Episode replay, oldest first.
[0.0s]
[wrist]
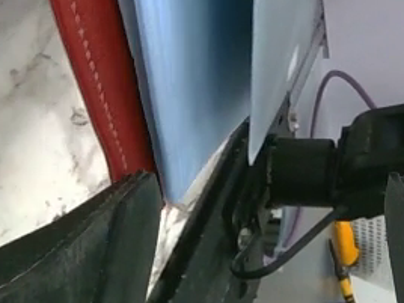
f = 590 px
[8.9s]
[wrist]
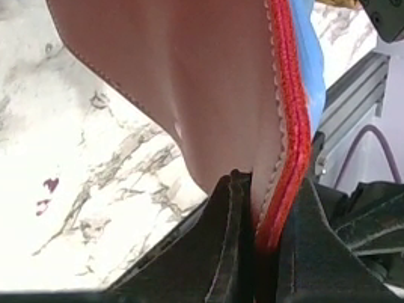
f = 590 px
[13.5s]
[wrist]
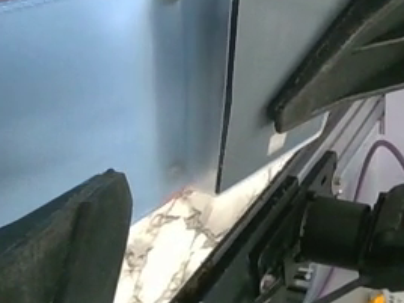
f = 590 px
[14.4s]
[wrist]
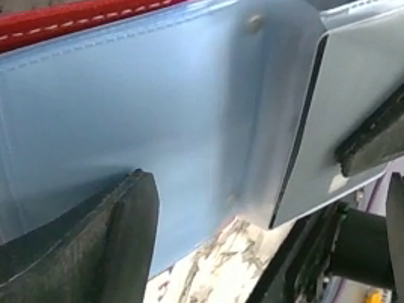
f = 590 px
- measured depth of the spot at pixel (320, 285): 51.8 centimeters
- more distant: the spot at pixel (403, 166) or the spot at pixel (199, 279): The spot at pixel (403, 166)
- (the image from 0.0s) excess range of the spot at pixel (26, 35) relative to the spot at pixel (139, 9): 12.7 centimeters
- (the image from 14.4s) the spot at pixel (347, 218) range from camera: 51.6 centimeters
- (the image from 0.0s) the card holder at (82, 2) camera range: 11.2 centimeters
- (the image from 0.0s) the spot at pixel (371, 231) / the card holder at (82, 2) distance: 96.8 centimeters
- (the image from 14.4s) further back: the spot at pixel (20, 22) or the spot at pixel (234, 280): The spot at pixel (234, 280)
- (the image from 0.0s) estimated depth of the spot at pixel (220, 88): 16.8 centimeters
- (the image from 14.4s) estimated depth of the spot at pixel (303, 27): 13.5 centimeters
